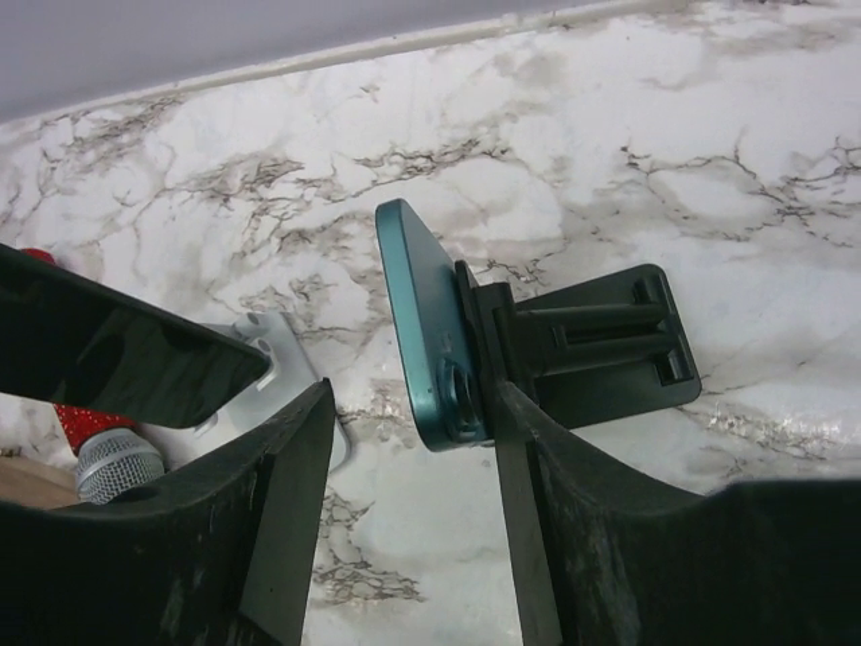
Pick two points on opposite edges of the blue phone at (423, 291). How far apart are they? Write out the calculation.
True size ≈ 6.8 cm
Opposite edges: (406, 202), (455, 447)
Apparent size = √((455 - 406)² + (447 - 202)²) = 250 px
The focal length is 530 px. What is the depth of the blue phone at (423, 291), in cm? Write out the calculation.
Distance from the camera = focal length · true size / apparent size = 530 · 6.8 / 250 = 14.4 cm
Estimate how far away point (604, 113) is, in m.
0.29
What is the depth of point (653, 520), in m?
0.04
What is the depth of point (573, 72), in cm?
29.6
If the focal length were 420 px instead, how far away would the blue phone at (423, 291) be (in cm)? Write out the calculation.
Distance from the camera = focal length · true size / apparent size = 420 · 6.8 / 250 = 11.4 cm
